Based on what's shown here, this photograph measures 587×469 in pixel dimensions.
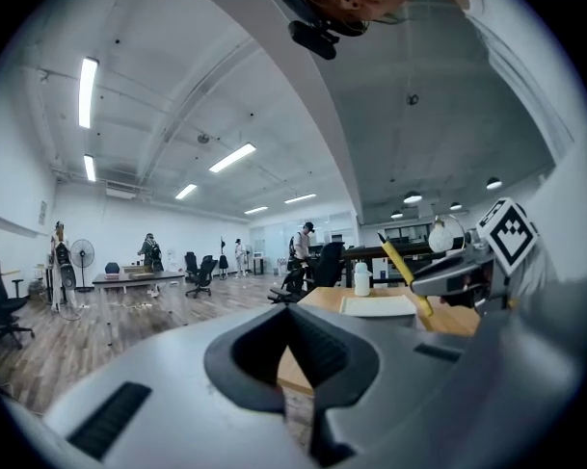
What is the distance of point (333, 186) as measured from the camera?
563.6 centimetres

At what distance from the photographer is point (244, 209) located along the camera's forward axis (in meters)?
6.36

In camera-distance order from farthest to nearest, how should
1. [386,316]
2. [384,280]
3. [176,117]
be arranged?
[176,117], [384,280], [386,316]

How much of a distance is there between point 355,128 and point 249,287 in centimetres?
491.4

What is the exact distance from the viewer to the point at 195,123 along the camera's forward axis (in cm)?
214.8

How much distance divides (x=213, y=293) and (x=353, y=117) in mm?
5243

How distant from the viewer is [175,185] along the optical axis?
3.98m

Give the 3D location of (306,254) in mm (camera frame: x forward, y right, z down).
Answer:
(3092, 290, 435)

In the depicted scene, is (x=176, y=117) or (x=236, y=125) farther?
(x=236, y=125)

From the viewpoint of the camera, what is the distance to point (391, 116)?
2.15 m

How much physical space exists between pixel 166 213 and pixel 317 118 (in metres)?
5.46

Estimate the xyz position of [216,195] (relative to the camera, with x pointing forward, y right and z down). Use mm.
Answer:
(5399, -3145, -1583)

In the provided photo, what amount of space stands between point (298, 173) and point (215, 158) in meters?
2.73

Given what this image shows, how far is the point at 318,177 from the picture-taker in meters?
5.22

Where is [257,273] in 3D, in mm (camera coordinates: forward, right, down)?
(5970, -1512, 1692)

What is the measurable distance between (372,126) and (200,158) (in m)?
4.27

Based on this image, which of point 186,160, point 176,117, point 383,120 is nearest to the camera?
point 176,117

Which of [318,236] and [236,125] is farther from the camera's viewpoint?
[318,236]

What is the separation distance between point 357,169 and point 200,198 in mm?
5753

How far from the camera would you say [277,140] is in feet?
10.50

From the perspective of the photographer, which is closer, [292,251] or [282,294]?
[282,294]

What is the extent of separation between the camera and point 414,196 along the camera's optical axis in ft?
12.04

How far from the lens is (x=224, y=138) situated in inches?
109.70
